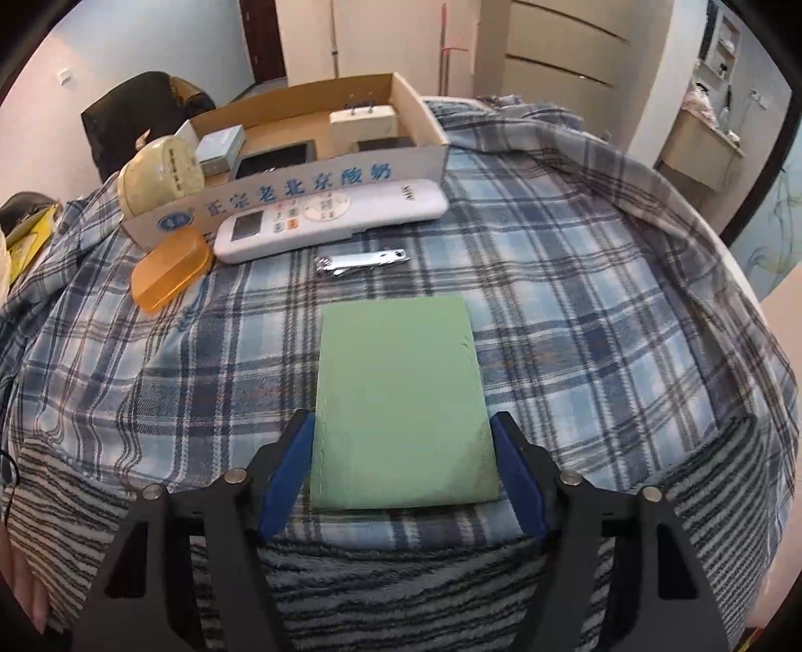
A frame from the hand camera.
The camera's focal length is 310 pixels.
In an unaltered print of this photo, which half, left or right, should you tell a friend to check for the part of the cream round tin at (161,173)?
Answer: left
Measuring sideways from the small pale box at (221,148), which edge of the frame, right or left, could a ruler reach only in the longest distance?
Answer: right
